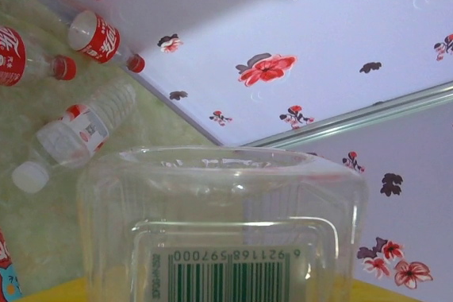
Edge to edge, the white-capped bottle @ (67, 142) spans 0.057 metres.
From the look of it, the red cap @ (64, 65) is 0.399 metres from the camera.
